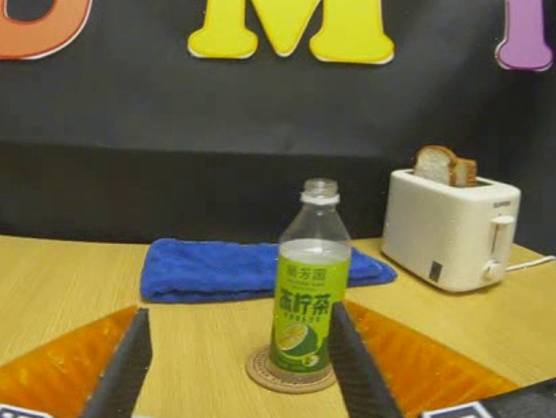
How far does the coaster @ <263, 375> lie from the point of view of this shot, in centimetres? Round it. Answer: 37 cm.
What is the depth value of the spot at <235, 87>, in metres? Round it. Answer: 0.64 m.
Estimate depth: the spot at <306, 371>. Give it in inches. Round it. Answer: 14 in.
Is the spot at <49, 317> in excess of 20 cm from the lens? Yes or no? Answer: Yes.
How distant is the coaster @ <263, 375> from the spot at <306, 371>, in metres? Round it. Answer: 0.04 m.
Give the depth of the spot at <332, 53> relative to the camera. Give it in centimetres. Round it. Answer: 64 cm.
